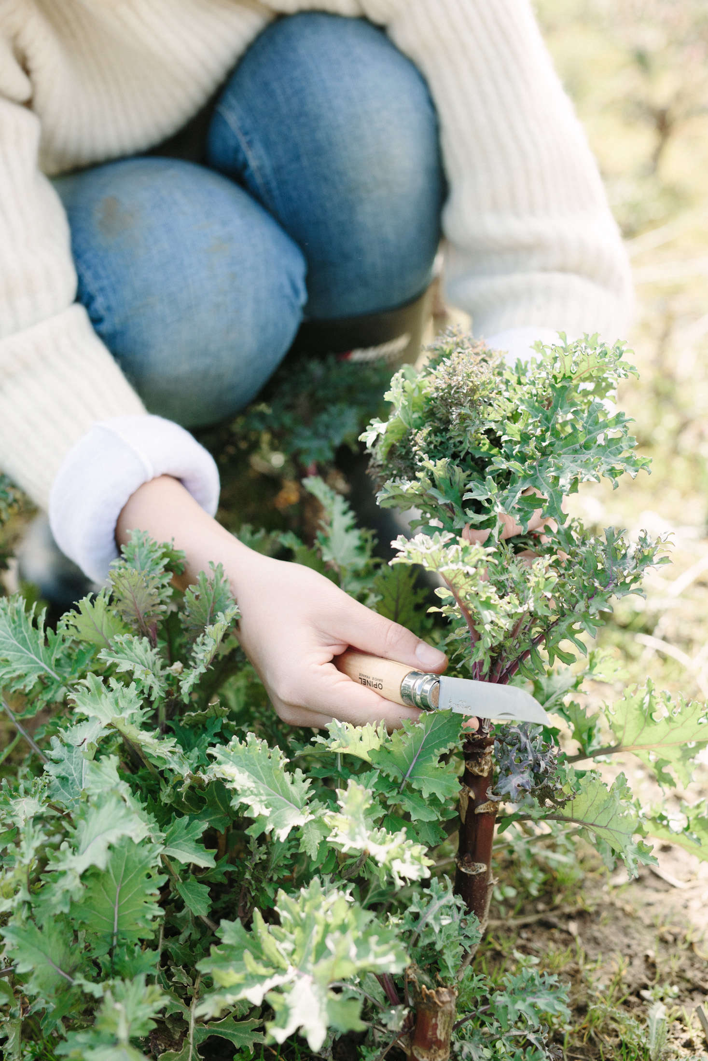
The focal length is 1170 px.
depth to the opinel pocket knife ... 0.722 m
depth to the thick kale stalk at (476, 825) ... 0.746 m
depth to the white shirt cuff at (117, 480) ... 0.872 m
